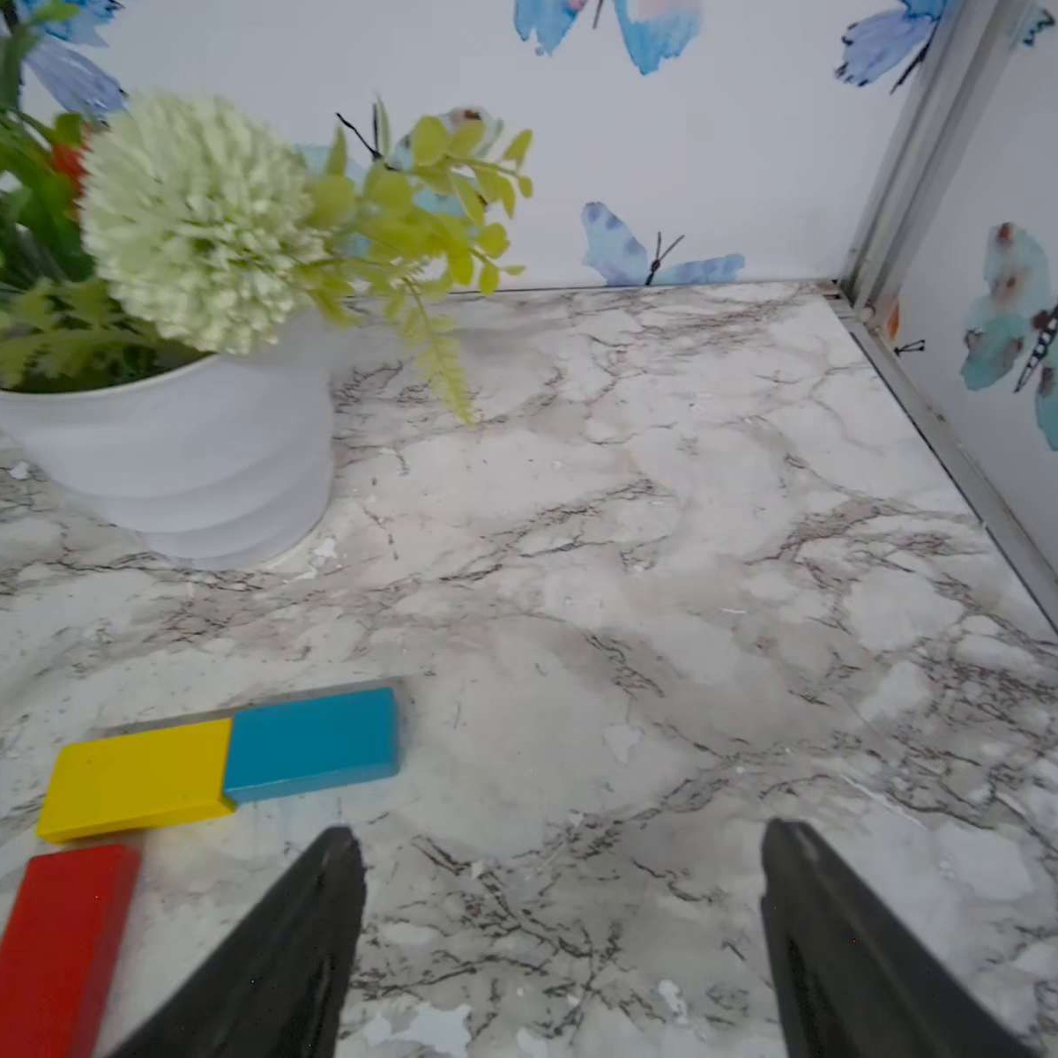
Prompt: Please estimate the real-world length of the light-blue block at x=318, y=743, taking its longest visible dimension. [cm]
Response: 6.2 cm

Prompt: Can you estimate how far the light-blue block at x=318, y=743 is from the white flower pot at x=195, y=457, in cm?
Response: 10.8 cm

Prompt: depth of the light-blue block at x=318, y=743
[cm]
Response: 22.3 cm

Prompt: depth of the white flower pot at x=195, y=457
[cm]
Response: 21.5 cm

